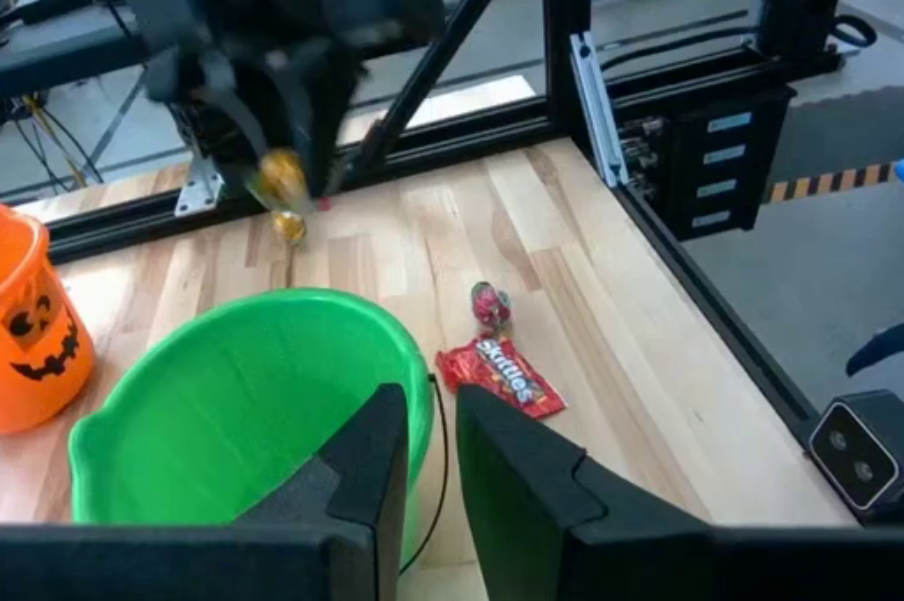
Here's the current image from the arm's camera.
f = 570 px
Q1. Which gripper side, right or left, should face the shiny red candy packet at 486,364 for a sideways push, as the camera sees it?
1. left
2. right
A1. 2

Q2. For the part of the green basket at 240,396 to be deleted by the crop, which half of the frame should be trimmed off, left or right?
1. right
2. left
A2. 2

